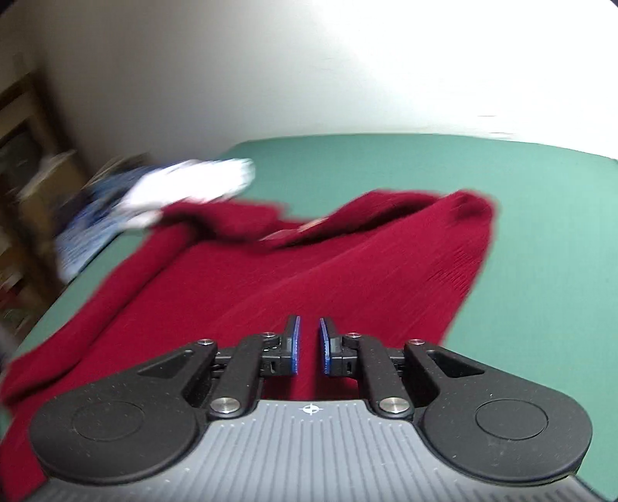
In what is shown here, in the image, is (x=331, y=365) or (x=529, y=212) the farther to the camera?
(x=529, y=212)

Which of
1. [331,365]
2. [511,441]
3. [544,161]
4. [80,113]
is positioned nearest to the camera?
[511,441]

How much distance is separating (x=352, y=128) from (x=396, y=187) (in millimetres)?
201

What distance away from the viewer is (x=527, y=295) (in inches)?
6.95

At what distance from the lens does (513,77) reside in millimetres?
269

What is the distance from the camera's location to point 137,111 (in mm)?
727

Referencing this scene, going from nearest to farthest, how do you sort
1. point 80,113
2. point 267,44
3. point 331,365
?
1. point 331,365
2. point 267,44
3. point 80,113

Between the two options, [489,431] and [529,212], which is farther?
[529,212]

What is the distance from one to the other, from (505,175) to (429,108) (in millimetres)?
165

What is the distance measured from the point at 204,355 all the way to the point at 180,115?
774 mm

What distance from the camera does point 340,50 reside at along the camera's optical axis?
38.2 centimetres

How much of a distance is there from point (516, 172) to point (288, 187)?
0.332 m

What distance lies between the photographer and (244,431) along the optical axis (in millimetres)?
49

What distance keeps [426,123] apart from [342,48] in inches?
7.14

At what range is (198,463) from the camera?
0.127 ft

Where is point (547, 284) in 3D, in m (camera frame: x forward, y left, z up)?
(0.174, -0.196, -0.027)

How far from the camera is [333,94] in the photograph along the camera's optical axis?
450 mm

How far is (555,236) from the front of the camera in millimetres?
201

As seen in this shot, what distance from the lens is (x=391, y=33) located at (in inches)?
12.69

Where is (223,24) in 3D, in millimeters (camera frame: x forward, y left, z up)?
(423, 166, 449)

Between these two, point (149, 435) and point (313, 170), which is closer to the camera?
point (149, 435)

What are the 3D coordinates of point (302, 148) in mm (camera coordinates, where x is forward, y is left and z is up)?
(548, 10, 204)

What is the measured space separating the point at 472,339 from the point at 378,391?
0.152 metres
